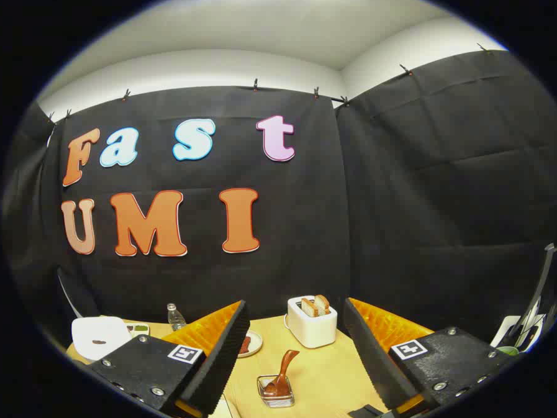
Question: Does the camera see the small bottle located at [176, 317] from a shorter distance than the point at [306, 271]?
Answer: yes

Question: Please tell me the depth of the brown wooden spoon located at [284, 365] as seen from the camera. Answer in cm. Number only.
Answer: 30.9

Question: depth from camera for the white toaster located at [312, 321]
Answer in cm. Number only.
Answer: 49.6

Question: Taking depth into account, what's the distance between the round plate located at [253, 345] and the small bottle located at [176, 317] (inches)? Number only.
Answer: 11.2

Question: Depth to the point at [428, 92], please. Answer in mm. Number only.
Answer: 532

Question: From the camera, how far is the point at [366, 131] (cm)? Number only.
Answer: 89.2

